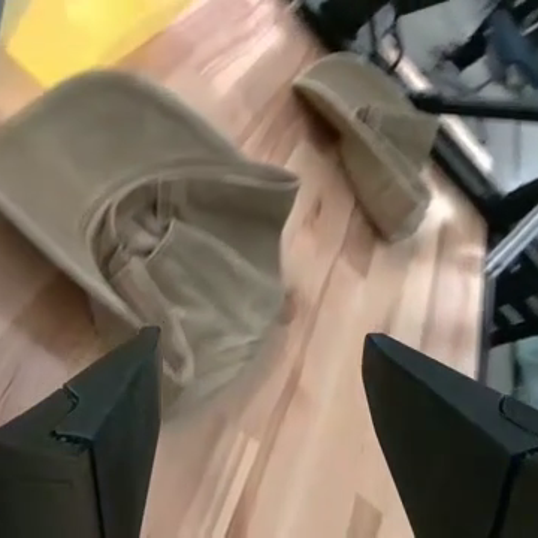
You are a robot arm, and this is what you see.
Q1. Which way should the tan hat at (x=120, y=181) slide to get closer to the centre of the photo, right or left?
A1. right

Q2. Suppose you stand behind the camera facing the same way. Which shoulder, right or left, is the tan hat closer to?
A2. left

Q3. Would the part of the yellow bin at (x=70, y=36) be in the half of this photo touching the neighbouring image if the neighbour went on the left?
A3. yes

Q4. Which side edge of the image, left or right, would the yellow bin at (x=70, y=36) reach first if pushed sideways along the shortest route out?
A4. left

